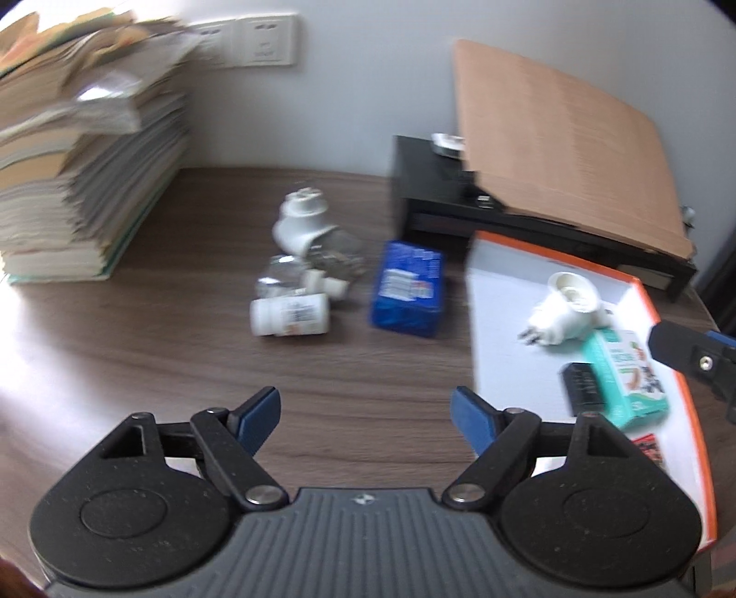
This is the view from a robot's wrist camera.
Input: Give the 3D coordinates of the black charger relative to the camera origin, in inches, with the axis convention x right, y up, z backward.
Output: 7.4, -2.6, -9.9
Input: From the gripper camera's point of view, where exactly is the white pill bottle? Please answer with x, y, z in inches using the axes x right, y up, z backward.
Output: -2.4, 0.0, -10.4
